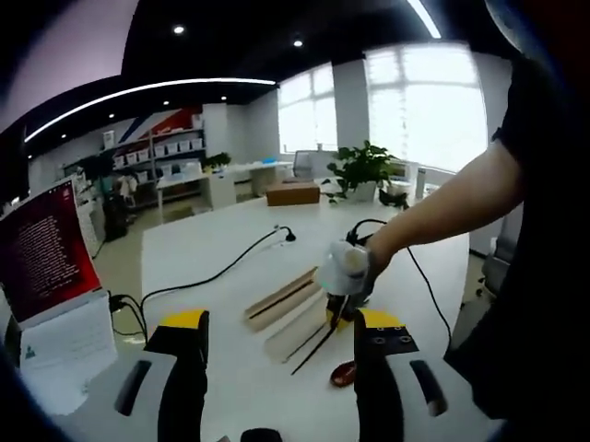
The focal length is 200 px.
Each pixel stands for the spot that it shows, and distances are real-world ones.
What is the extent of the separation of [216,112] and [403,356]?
6.157m

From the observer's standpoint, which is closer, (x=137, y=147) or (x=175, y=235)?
(x=175, y=235)

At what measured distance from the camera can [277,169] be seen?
3.385m

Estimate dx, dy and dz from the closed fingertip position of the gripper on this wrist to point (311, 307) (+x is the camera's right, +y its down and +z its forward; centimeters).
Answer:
(5.4, 14.0, 28.2)

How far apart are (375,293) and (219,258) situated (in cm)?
48.4

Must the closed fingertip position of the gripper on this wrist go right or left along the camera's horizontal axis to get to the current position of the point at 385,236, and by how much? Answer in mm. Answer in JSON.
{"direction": "right", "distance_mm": 151}

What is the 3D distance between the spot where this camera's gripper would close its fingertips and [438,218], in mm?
243

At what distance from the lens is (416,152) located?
1996mm

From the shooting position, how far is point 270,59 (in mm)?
2905

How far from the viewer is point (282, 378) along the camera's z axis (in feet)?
0.817

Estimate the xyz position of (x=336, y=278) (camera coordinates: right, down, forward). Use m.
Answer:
(0.063, 0.075, 0.246)

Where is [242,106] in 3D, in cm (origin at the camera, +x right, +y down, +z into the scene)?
(-141.0, -360.5, 517.2)

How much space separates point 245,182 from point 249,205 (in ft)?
14.935

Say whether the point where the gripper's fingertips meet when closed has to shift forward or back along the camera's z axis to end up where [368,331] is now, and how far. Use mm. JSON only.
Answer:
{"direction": "back", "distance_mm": 42}

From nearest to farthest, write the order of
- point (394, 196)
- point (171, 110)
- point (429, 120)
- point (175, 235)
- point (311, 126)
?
1. point (175, 235)
2. point (394, 196)
3. point (429, 120)
4. point (311, 126)
5. point (171, 110)

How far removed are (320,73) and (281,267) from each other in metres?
3.707

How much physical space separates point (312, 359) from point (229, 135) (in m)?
5.963

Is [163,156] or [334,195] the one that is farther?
[163,156]

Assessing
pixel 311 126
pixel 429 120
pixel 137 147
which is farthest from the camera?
pixel 137 147

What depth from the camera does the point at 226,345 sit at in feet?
1.019

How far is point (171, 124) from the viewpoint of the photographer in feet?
13.983

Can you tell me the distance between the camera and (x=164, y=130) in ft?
13.777

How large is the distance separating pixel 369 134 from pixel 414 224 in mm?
2707

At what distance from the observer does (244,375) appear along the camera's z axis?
25.2 centimetres

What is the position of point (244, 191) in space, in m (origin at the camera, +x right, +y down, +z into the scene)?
(-1.015, -0.729, 4.427)

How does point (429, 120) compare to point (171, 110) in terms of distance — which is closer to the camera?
point (429, 120)

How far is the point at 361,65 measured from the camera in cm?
204.7
